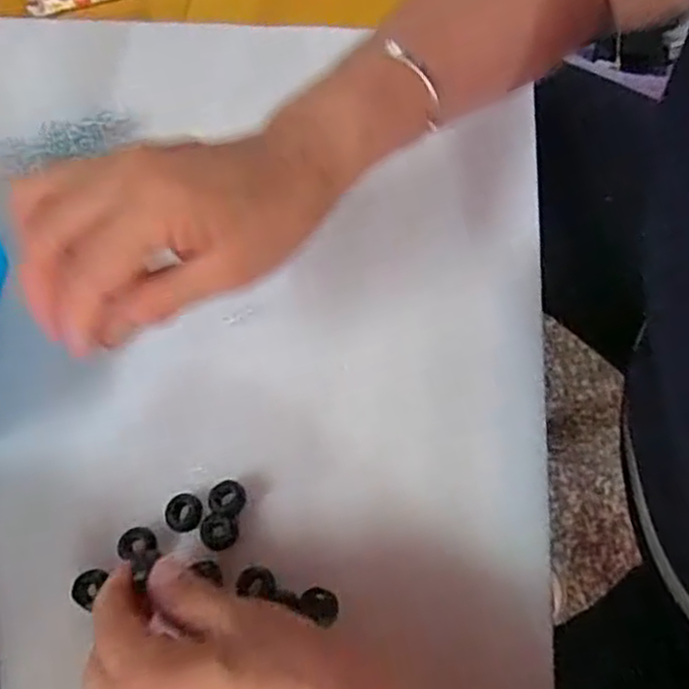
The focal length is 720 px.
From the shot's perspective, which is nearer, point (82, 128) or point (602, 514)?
point (82, 128)

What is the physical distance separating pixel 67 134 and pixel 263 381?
0.689 ft

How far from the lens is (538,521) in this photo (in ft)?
1.19

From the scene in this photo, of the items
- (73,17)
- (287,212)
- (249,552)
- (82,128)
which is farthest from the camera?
(73,17)

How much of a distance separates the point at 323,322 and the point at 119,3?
302 millimetres

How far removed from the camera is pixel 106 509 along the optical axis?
36.9cm

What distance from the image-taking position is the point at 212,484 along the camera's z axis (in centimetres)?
36.7

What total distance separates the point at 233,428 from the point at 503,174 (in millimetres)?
202

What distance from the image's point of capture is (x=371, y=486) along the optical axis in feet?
1.22

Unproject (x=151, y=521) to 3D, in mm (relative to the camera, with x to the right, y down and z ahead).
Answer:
(-95, 87, 364)

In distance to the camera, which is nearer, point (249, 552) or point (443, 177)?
point (249, 552)

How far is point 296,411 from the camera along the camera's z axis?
381 millimetres

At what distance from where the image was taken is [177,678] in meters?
0.26

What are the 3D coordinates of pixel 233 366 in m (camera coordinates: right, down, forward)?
(-0.059, 0.012, 0.386)

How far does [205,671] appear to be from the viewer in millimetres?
262

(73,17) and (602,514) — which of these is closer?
(73,17)

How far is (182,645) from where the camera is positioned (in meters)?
0.27

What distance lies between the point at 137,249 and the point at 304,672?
0.540ft

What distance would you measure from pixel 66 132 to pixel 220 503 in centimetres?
25.5

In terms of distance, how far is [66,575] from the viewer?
363mm

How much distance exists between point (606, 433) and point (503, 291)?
55.7 cm

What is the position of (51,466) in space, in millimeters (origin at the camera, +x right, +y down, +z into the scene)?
(-151, 63, 380)

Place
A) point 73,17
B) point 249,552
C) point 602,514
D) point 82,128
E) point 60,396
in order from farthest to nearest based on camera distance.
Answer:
point 602,514 > point 73,17 > point 82,128 > point 60,396 > point 249,552
